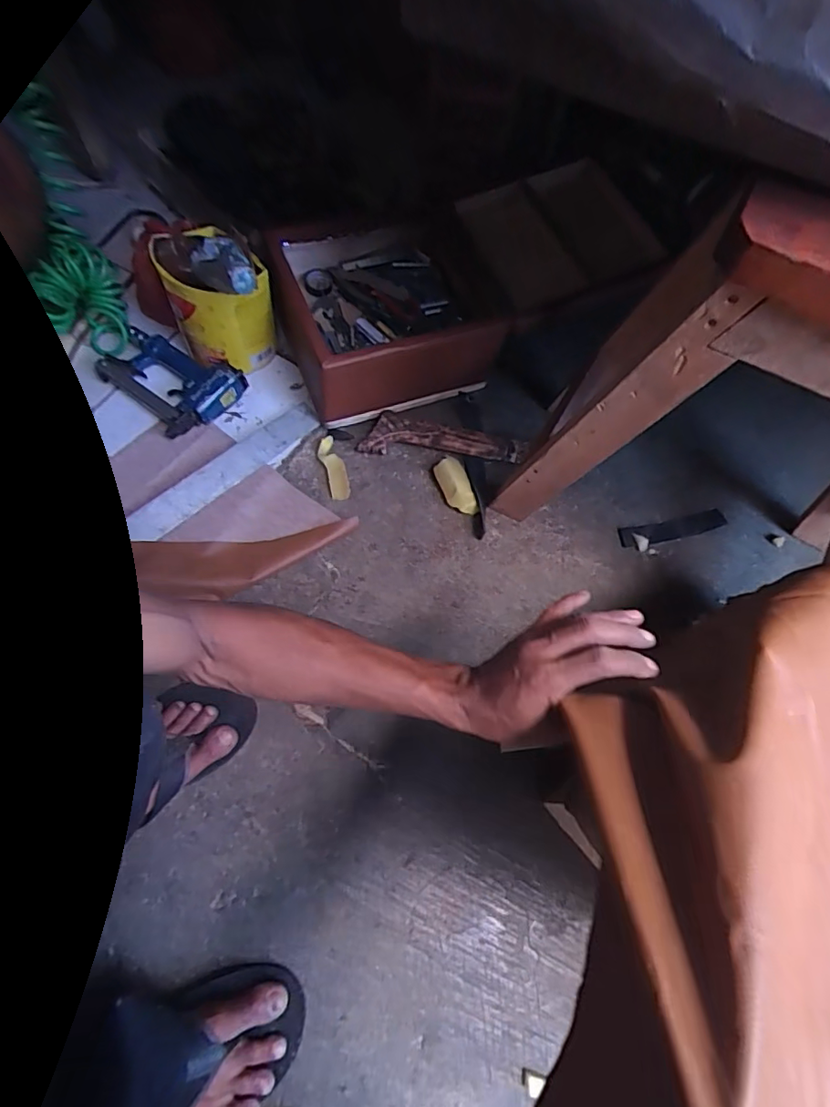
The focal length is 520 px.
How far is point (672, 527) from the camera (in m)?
0.79
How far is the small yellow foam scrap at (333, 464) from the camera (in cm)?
80.3
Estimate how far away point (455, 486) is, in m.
0.78
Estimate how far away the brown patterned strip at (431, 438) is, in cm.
82.3
